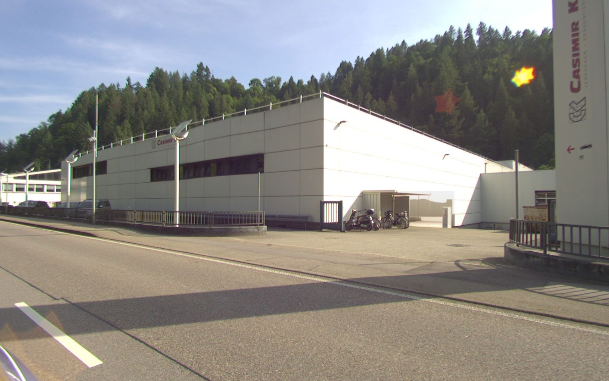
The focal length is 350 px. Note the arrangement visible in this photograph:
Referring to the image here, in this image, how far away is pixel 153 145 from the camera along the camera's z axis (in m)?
31.6

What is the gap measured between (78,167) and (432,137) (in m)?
41.2

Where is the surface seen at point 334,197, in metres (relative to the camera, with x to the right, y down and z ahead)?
(1.69, 0.39, 20.04)

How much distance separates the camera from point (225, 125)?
2443cm

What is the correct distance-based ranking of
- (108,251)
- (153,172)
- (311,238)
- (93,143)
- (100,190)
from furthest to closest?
(100,190)
(153,172)
(93,143)
(311,238)
(108,251)

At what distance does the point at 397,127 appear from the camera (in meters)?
26.6

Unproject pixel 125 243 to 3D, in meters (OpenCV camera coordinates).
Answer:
(-5.90, 1.70, 11.53)

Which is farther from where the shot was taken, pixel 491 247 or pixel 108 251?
pixel 491 247

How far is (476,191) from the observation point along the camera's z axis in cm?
4252

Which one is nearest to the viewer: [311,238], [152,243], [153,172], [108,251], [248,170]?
[108,251]

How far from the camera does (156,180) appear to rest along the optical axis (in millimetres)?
31470

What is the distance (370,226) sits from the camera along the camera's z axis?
18913 millimetres

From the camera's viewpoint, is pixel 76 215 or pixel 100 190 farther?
pixel 100 190

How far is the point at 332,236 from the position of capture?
15315 mm

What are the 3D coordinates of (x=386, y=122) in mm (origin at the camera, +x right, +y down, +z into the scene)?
(5868, -4676, 25323)

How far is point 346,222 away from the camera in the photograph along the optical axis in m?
19.8

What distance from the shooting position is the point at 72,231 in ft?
49.7

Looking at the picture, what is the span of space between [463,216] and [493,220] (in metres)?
7.24

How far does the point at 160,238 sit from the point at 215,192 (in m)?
12.0

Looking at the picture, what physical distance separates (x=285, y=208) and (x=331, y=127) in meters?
5.35

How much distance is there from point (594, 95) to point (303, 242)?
842 cm

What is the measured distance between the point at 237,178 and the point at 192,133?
6.69 meters

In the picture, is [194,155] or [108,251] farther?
[194,155]
